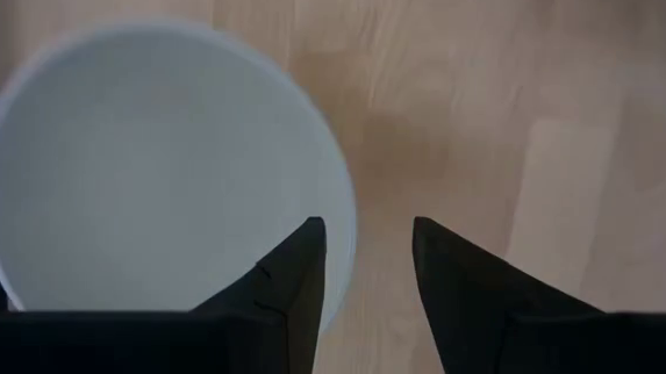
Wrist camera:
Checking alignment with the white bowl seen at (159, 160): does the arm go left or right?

That's left.

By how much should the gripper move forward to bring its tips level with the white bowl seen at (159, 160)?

Close to 0.09 m.

